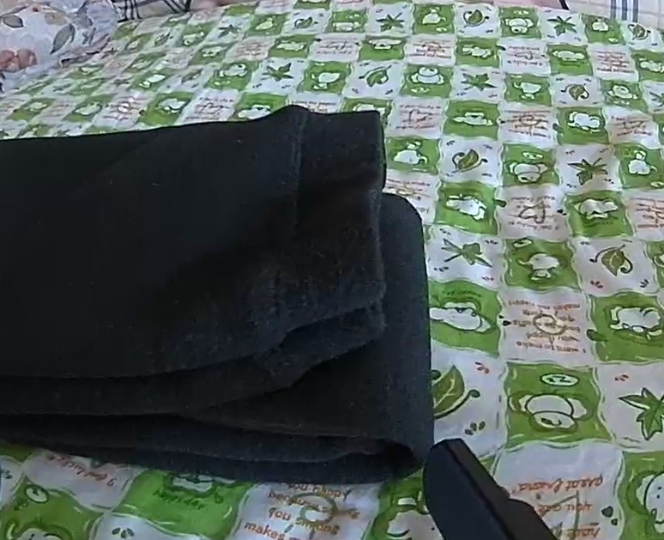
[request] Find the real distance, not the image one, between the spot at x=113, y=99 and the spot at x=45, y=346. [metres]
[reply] around 0.338 m
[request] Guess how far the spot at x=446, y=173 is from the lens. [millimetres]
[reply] around 321 mm
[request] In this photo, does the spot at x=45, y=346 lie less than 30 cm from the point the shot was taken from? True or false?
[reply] true
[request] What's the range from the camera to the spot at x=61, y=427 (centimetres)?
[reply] around 15.9 cm
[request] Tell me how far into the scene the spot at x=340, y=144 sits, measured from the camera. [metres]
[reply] around 0.186 m
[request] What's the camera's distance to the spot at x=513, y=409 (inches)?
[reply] around 6.9 in
